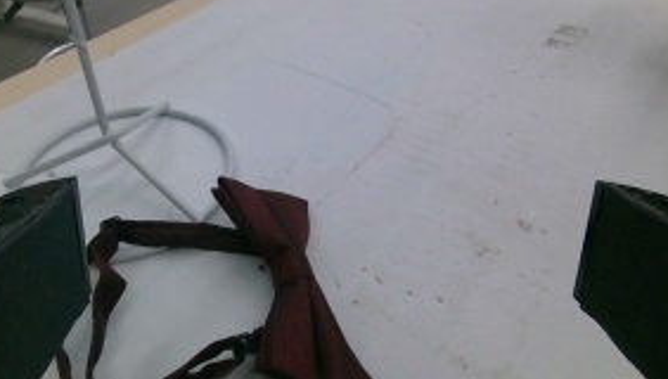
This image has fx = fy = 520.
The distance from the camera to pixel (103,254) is 247 mm.
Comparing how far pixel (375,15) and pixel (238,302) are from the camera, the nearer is pixel (238,302).
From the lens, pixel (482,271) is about 273 mm away.
